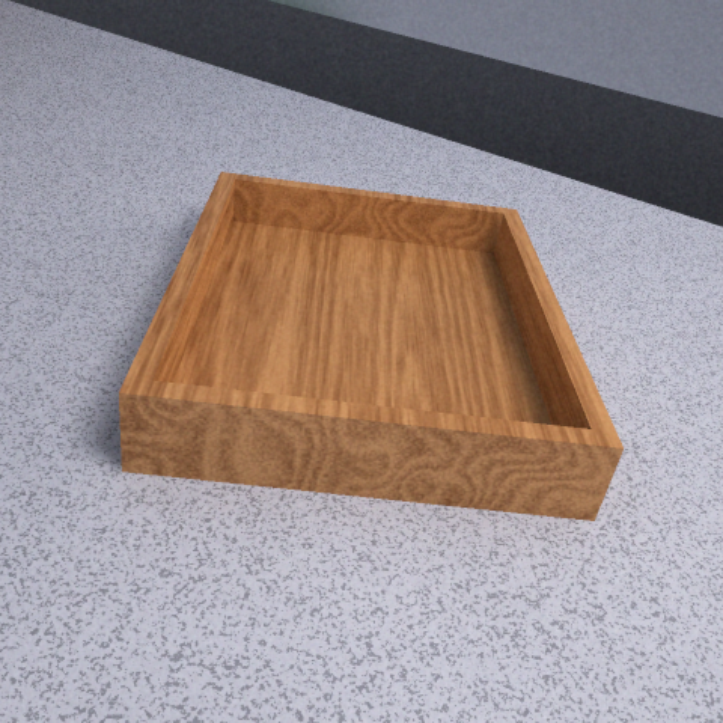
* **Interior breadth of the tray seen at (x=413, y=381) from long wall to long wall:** 129 millimetres
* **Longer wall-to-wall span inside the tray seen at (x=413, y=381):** 169 millimetres
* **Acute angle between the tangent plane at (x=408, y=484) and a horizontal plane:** 90°
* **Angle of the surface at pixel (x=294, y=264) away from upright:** 90°
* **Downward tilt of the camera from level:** 32°
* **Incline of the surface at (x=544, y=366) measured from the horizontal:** 90°
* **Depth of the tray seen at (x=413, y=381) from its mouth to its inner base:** 21 millimetres
